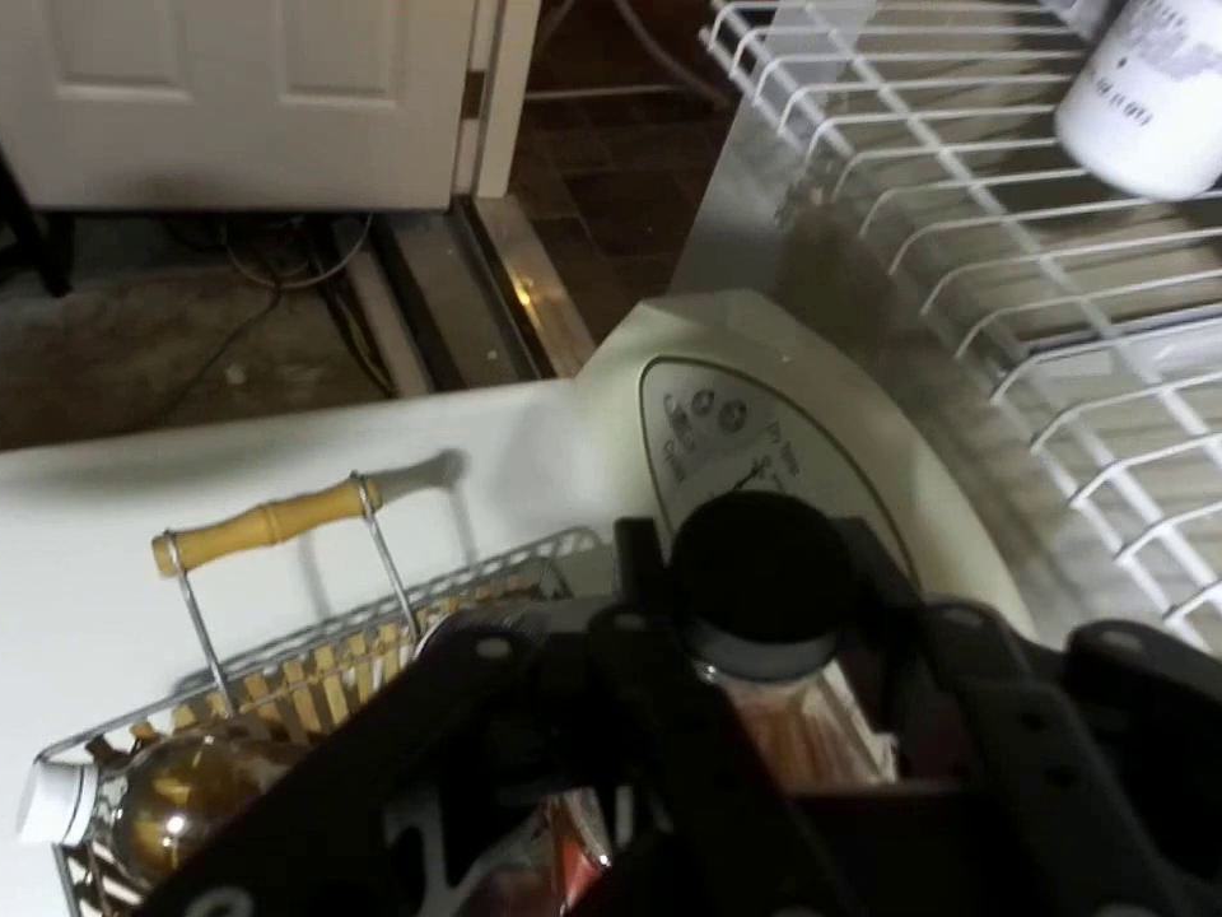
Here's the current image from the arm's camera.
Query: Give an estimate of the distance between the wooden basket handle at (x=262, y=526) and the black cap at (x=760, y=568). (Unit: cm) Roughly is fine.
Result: roughly 33 cm
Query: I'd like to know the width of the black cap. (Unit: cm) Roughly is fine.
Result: roughly 3 cm
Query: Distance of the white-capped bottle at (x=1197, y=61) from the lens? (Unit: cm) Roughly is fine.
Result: roughly 39 cm
